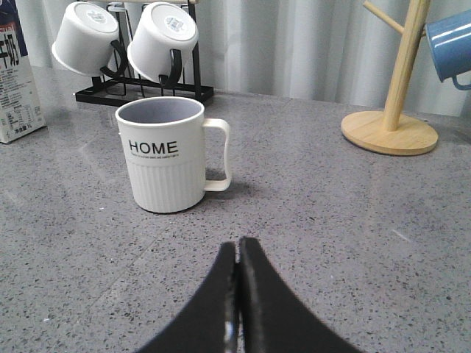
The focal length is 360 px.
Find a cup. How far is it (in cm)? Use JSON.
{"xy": [165, 155], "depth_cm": 32.7}
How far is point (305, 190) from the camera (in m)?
0.401
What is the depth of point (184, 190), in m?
0.353
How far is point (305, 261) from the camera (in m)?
0.303
